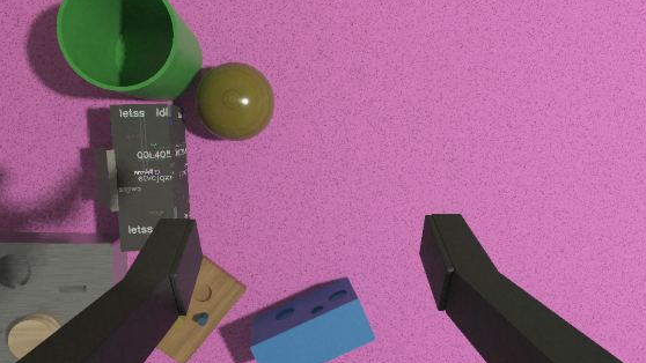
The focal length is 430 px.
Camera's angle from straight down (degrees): 9 deg
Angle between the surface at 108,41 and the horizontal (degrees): 90 deg
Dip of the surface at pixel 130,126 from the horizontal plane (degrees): 0 deg
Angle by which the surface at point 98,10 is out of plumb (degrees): 0 deg
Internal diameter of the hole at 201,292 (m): 0.02 meters
